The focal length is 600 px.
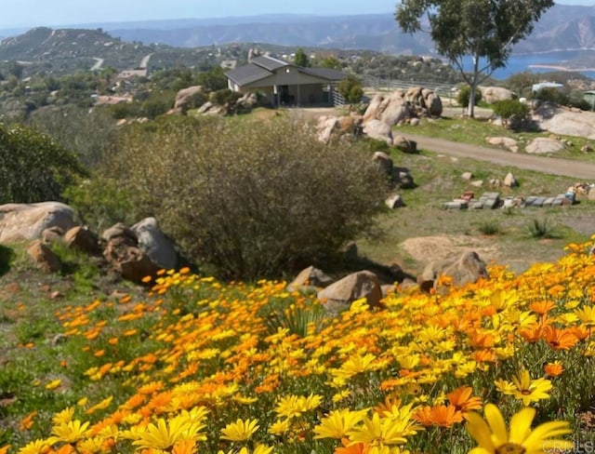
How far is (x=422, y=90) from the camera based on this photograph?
35.7 meters

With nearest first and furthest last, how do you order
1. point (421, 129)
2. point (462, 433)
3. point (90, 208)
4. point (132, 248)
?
point (462, 433), point (132, 248), point (90, 208), point (421, 129)

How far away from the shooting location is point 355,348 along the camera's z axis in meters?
3.04

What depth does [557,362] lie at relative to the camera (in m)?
2.44

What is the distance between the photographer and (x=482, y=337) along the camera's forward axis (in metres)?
2.44

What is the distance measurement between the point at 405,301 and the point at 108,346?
3346 millimetres

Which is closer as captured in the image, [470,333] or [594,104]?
[470,333]

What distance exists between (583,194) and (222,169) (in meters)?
14.3

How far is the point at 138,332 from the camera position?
6.86 meters

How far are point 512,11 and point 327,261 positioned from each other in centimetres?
2450

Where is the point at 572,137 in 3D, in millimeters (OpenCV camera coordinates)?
(13162, -4298, 28844)

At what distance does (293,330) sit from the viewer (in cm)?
524

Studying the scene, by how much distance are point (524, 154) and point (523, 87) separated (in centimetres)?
2625

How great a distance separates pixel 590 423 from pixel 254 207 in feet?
32.4

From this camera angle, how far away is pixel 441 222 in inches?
731

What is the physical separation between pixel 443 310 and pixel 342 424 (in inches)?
86.6

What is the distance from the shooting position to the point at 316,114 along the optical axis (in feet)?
127

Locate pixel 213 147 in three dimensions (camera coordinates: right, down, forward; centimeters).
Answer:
(-179, -170, 1284)

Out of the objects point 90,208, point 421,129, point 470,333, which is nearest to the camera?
point 470,333

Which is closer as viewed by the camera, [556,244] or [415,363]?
[415,363]

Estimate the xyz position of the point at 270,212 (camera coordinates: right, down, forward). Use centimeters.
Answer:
(-55, -29, 1198)

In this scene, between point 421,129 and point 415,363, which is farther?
point 421,129

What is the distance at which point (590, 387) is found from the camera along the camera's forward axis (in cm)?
242
